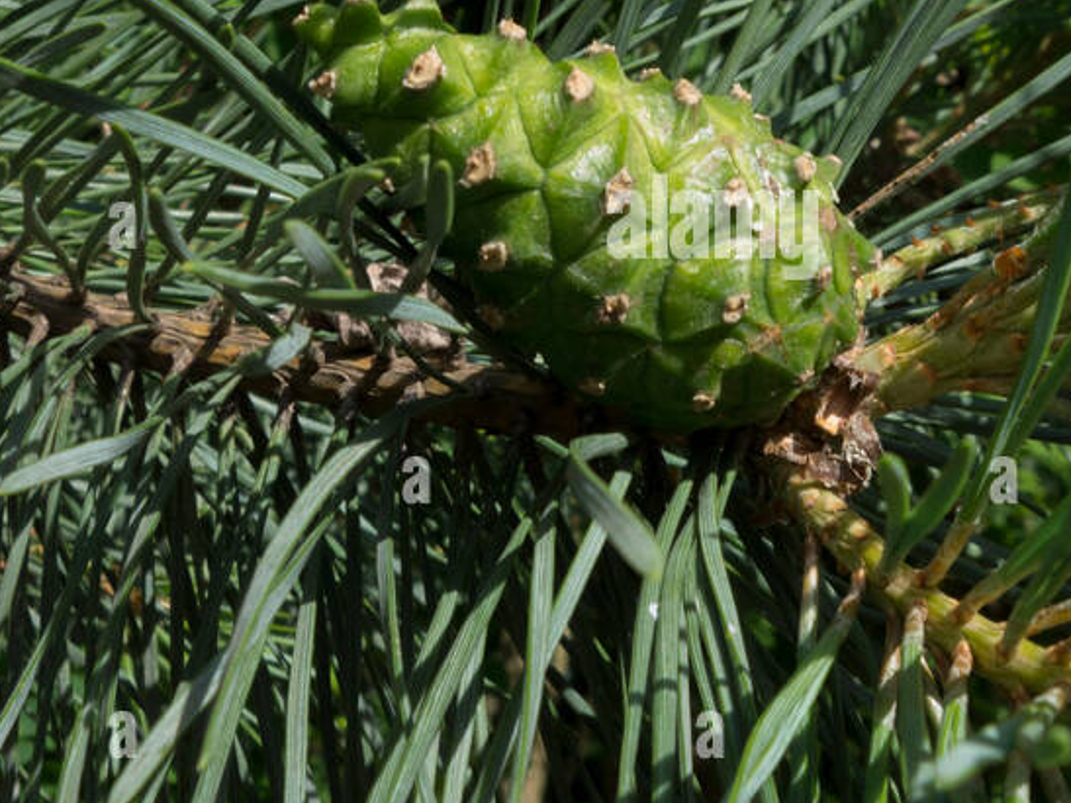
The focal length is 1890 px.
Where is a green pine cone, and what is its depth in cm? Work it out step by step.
Location: (609, 212)
Edge pixels: (304, 12), (833, 355)
Size in the image = √((833 − 304)² + (355 − 12)²) = 630 px
Real size ≈ 4.5 cm
Depth = focal length × real size / size in the image = 1890 × 4.5 / 630 = 13.5 cm
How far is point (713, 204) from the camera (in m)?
0.136
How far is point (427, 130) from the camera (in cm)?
13.2
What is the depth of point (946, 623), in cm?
13.0
